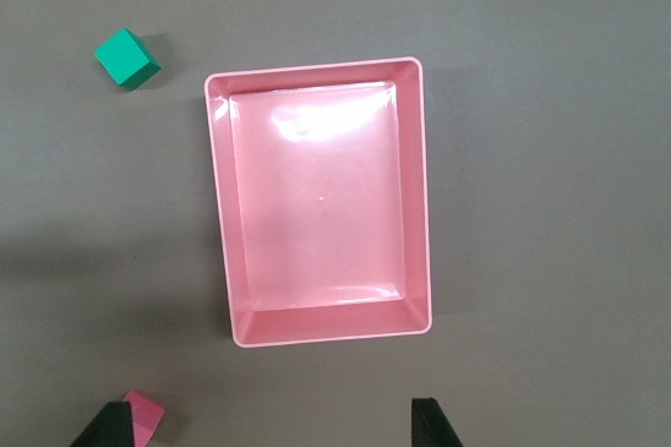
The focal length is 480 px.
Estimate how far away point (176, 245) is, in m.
0.654
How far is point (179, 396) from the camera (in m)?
0.695
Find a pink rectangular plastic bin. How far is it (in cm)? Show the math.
Pixel: (318, 151)
Edges: (219, 212), (425, 194)
Apparent size = √((425 - 219)² + (212 - 194)²) = 207 px
True size ≈ 24.9 cm
Depth = focal length · true size / apparent size = 480 · 24.9 / 207 = 57.7 cm
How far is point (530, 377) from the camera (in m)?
0.686
